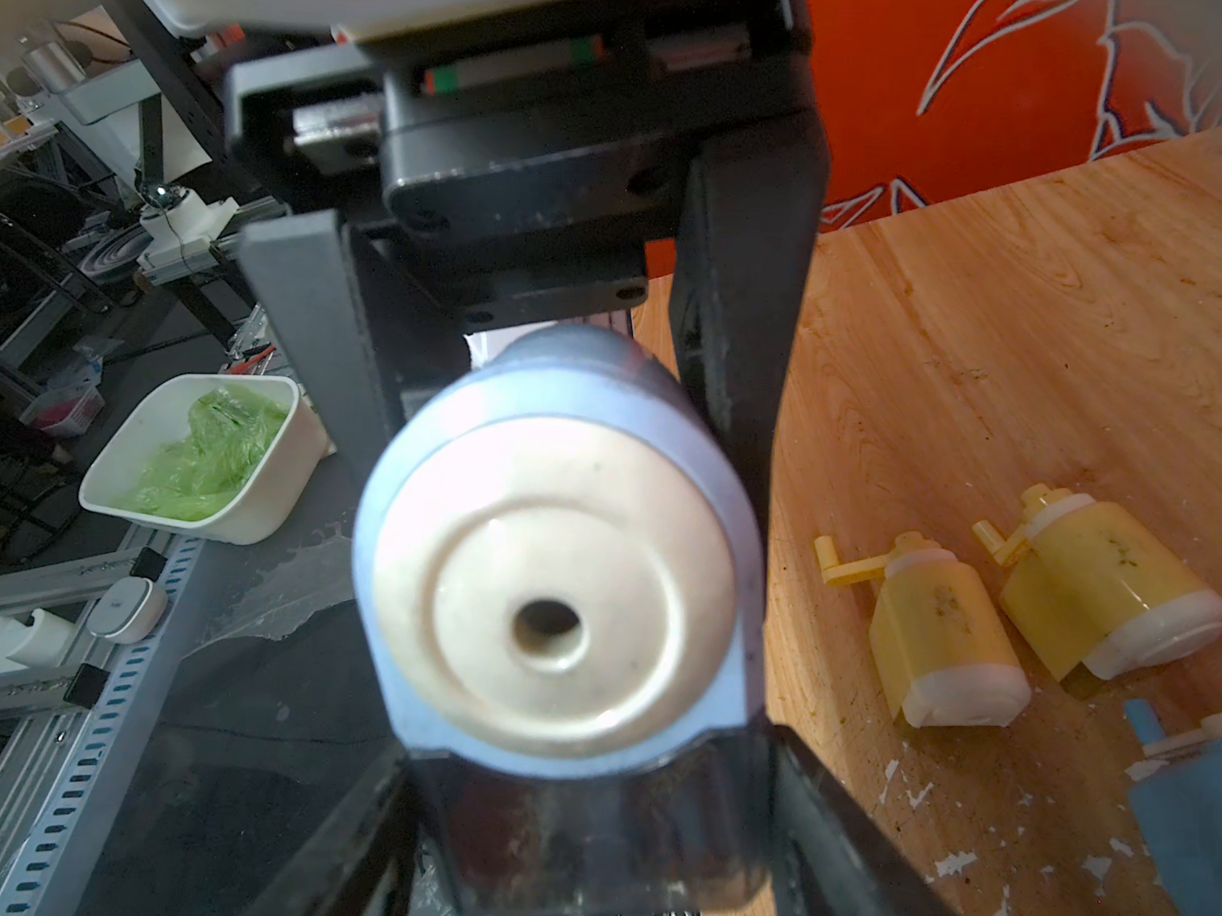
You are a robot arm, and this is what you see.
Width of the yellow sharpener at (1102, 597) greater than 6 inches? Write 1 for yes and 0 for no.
0
